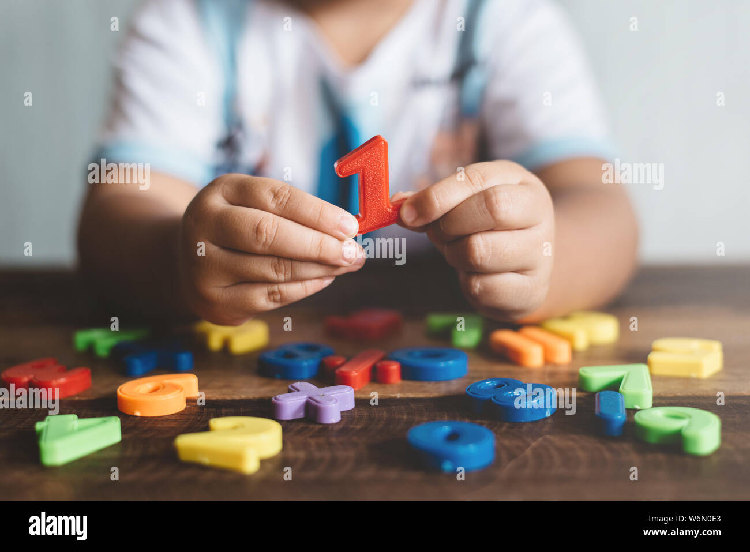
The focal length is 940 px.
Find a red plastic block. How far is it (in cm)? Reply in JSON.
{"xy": [370, 184], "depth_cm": 36.8}
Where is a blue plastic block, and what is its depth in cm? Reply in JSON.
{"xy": [512, 399], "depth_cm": 33.1}
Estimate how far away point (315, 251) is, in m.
0.360
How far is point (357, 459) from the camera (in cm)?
30.2
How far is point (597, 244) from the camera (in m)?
0.457
